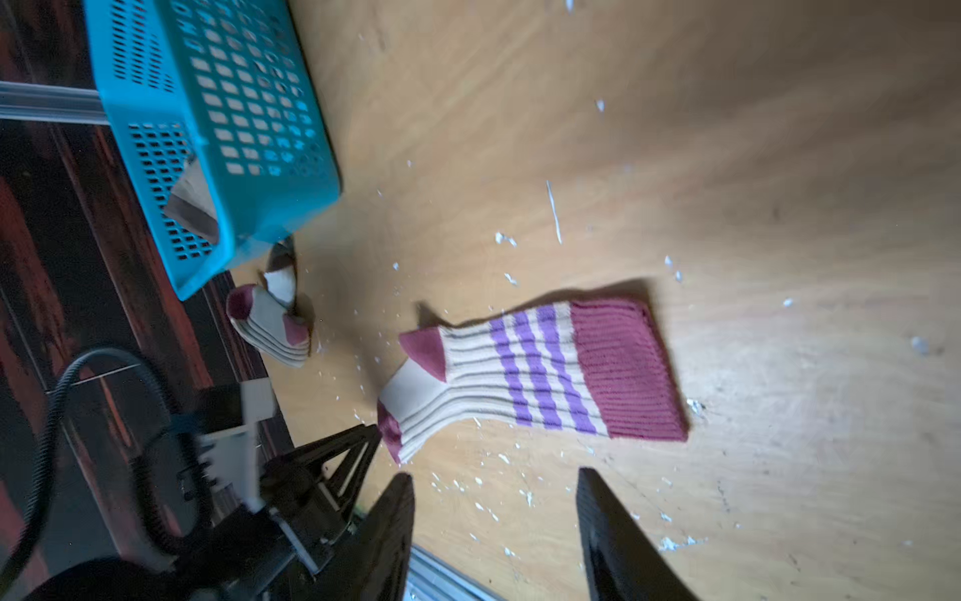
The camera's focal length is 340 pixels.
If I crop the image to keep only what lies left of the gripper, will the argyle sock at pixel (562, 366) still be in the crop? No.
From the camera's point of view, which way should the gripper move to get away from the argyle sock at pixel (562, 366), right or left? Left.
